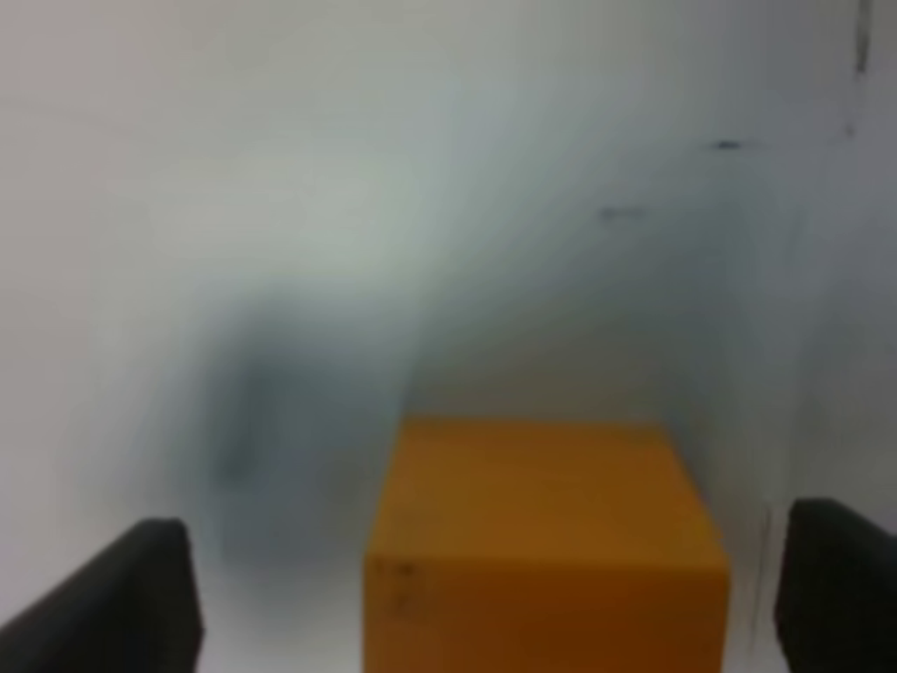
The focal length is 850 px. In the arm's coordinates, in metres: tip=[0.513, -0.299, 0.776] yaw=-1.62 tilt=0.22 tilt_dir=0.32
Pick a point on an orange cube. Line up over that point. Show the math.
Orange cube: at (547, 548)
Where the gripper would land: (469, 550)
Error right in the image ~ 0.009 m
Error up in the image ~ 0.009 m
Image right, in the arm's axes = (cos(yaw), sin(yaw)) = (cos(-1.62), sin(-1.62)) = (-0.049, -0.999)
Image up, in the arm's axes = (-sin(yaw), cos(yaw)) = (0.999, -0.049)
Move = error right * image right + error up * image up = 0.009 * (-0.049, -0.999) + 0.009 * (0.999, -0.049) = (0.009, -0.009) m
New position = tip + move = (0.513, -0.299) + (0.009, -0.009) = (0.522, -0.308) m
Distance to move = sqrt(0.009**2 + (-0.009)**2) = 0.013 m
Lined up to begin with (within 0.02 m)? 0.013 < 0.02, so yes
